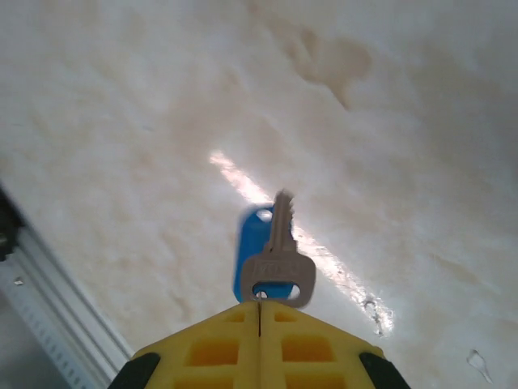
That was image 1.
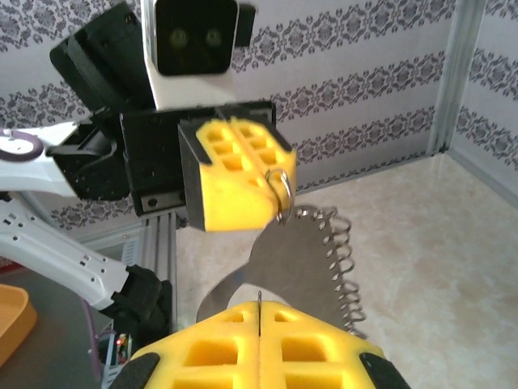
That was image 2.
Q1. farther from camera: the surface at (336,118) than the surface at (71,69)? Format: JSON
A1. {"value": true}

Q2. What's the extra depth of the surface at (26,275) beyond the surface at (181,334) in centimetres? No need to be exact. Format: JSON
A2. {"value_cm": 67}

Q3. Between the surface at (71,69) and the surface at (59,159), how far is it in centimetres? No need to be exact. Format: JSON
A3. {"value_cm": 8}

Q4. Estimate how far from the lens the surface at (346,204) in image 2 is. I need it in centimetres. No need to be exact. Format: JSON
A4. {"value_cm": 73}

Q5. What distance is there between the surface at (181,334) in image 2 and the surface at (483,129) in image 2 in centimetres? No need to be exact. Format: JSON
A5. {"value_cm": 86}

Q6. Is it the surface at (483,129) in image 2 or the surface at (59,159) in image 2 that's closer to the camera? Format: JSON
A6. {"value": "surface at (59,159) in image 2"}

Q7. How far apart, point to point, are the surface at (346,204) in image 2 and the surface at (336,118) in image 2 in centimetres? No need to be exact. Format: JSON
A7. {"value_cm": 21}

